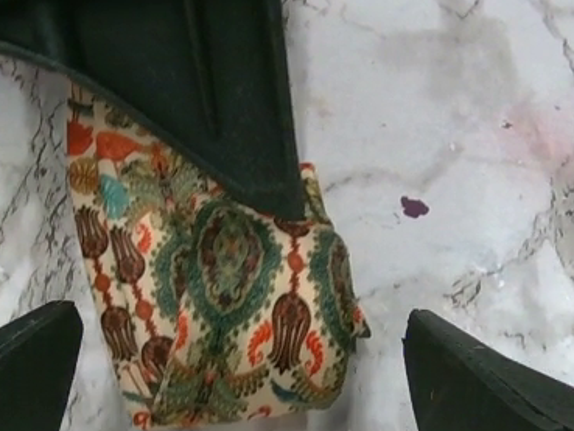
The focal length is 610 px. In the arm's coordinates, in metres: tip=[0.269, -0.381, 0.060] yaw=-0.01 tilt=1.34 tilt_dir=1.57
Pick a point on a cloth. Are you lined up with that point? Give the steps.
Cloth: pixel (231, 313)
Going straight down, the gripper lands at: (238, 338)
Offset right in the picture ≈ -0.002 m
Offset up in the picture ≈ 0.007 m
Picture right, in the arm's axes = (cos(yaw), sin(yaw)) = (cos(-0.01), sin(-0.01)) = (1.000, -0.010)
Picture up, in the arm's axes = (-sin(yaw), cos(yaw)) = (0.010, 1.000)
Move = offset right · picture right + offset up · picture up = -0.002 · (1.000, -0.010) + 0.007 · (0.010, 1.000) = (-0.002, 0.007) m
Target = tip + move = (0.269, -0.381) + (-0.002, 0.007) = (0.267, -0.374) m
Distance to move = √((-0.002)² + 0.007²) = 0.007 m
Lined up (within 0.02 m)? 0.007 < 0.02, so yes
